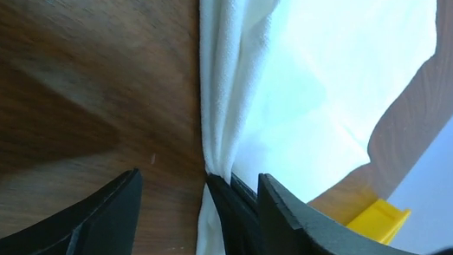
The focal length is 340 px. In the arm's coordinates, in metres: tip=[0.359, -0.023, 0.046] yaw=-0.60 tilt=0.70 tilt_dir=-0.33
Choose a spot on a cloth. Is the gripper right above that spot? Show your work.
Cloth: pixel (318, 1)
Going straight down, the gripper lands at: (155, 136)
Error right in the picture ≈ 0.101 m
Error up in the picture ≈ 0.049 m
Picture right, in the arm's axes = (cos(yaw), sin(yaw)) = (cos(-0.60), sin(-0.60)) = (0.825, -0.565)
Picture up, in the arm's axes = (-sin(yaw), cos(yaw)) = (0.565, 0.825)
Move = error right × picture right + error up × picture up = 0.101 × (0.825, -0.565) + 0.049 × (0.565, 0.825) = (0.111, -0.017) m
New position = tip + move = (0.359, -0.023) + (0.111, -0.017) = (0.470, -0.040) m
Distance to move = √(0.111² + (-0.017)²) = 0.112 m
Lined up (within 0.02 m)? 0.112 ≥ 0.02, so no
